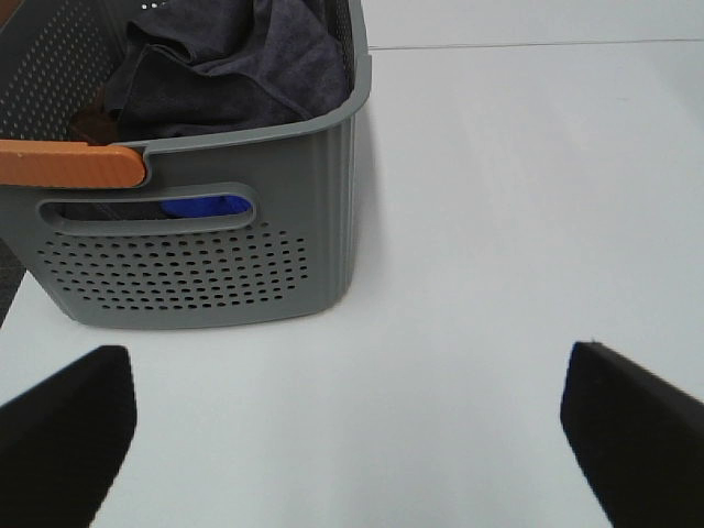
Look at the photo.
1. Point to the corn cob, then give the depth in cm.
Not in view.
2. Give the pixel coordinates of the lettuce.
Not in the image.
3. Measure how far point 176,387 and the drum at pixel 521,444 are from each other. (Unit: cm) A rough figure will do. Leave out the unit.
No drum in view.
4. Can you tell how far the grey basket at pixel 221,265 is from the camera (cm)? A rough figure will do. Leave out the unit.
36
